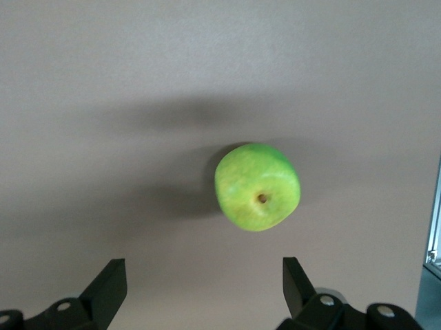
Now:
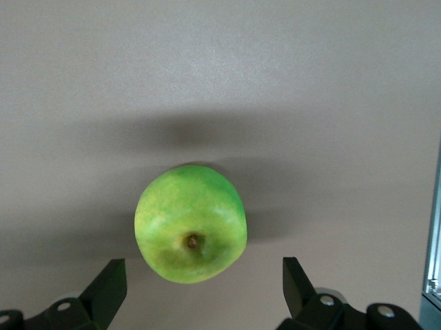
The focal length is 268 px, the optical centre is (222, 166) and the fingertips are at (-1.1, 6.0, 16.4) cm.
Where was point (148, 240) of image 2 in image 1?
[232, 197]
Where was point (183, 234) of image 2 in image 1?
[257, 193]
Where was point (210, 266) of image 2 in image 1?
[275, 216]
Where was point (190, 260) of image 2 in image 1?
[261, 212]
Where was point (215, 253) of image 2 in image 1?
[279, 206]
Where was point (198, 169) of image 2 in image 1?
[261, 145]
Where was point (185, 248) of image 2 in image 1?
[257, 203]
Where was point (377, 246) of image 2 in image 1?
[393, 206]
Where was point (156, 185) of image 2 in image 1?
[234, 158]
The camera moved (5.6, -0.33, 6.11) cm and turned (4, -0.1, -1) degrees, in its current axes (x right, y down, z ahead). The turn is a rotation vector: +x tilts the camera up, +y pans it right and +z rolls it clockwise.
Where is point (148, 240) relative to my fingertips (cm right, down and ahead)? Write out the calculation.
Match in image 1: (232, 197)
Lens distortion: small
With the camera's turn undone = (232, 197) rotated by (-4, 0.1, 1) degrees = (232, 216)
Parallax in x = 232 − 148 = 84 px
Pixels from centre = 232 − 222 = 10 px
Depth = (focal length × move right − pixels from centre × move ahead) ÷ parallax = (268 × 5.6 − 10 × 6.11) ÷ 84 = (1500.8 − 61.1) ÷ 84 = 1439.7 ÷ 84 = 17.1 cm
Right of the camera = (x − centre x) × depth ÷ focal length = (148 − 222) × 17.1 ÷ 268 = -4.7 cm
Down from the camera = (y − centre y) × depth ÷ focal length = (240 − 166) × 17.1 ÷ 268 = 4.7 cm
Offset = (right, down, depth) − fingertips = (-4.7, 4.7, 17.1) − (-1.1, 6.0, 16.4) = (-3.6, -1.3, 0.7) cm
If I closed now, would that point be between the fingertips? maybe
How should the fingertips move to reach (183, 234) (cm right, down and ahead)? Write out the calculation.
Match in image 1: (257, 193)
Lens distortion: small
With the camera's turn undone = (257, 193) rotated by (-4, 0.1, 1) degrees = (257, 213)
Parallax in x = 257 − 183 = 74 px
Pixels from centre = 257 − 222 = 35 px
Depth = (focal length × move right − pixels from centre × move ahead) ÷ parallax = (268 × 5.6 − 35 × 6.11) ÷ 74 = (1500.8 − 213.85) ÷ 74 = 1286.95 ÷ 74 = 17.4 cm
Right of the camera = (x − centre x) × depth ÷ focal length = (183 − 222) × 17.4 ÷ 268 = -2.5 cm
Down from the camera = (y − centre y) × depth ÷ focal length = (234 − 166) × 17.4 ÷ 268 = 4.4 cm
Offset = (right, down, depth) − fingertips = (-2.5, 4.4, 17.4) − (-1.1, 6.0, 16.4) = (-1.4, -1.6, 1.0) cm
If I closed now, would that point be between the fingertips? maybe
